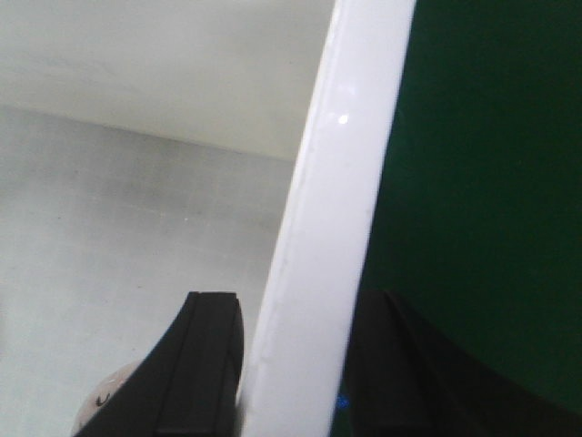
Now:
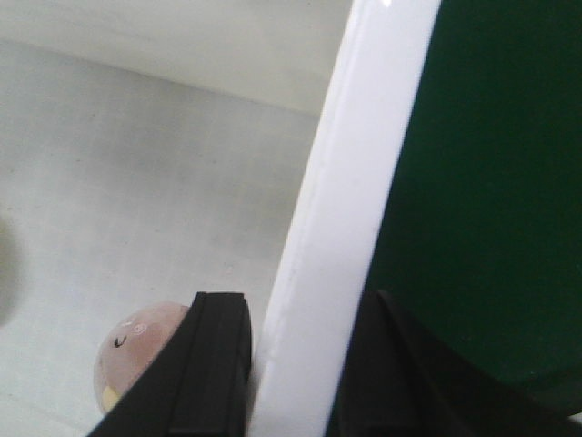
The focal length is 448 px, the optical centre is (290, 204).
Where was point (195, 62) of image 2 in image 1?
[181, 106]
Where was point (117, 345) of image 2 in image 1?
[97, 404]
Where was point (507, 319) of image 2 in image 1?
[515, 360]
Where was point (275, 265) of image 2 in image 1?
hidden
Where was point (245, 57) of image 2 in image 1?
[231, 96]
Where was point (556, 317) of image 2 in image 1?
[565, 355]
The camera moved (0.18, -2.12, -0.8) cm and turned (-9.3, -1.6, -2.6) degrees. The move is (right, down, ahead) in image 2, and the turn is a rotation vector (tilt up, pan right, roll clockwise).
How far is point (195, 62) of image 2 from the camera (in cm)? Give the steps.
Match in image 1: (181, 106)
Lens distortion: small
With the camera's turn undone = (181, 106) rotated by (9.3, 1.6, 2.6) degrees = (195, 22)
Shift in y = 22 - 62 = -40 px
Pixels from centre = 22 - 204 = -182 px
Depth = (focal length * move down - pixels from centre * move ahead) / shift = (448 * (-2.12) - (-182) * (-0.8)) / (-40) = (-949.76 - 145.6) / (-40) = -1095.36 / (-40) = 27.4 cm
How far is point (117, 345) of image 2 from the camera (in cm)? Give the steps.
Match in image 1: (97, 404)
Lens distortion: small
With the camera's turn undone = (97, 404) rotated by (9.3, 1.6, 2.6) degrees = (115, 312)
Shift in y = 312 - 345 = -33 px
Pixels from centre = 312 - 204 = 108 px
Depth = (focal length * move down - pixels from centre * move ahead) / shift = (448 * (-2.12) - 108 * (-0.8)) / (-33) = (-949.76 - (-86.4)) / (-33) = -863.36 / (-33) = 26.2 cm
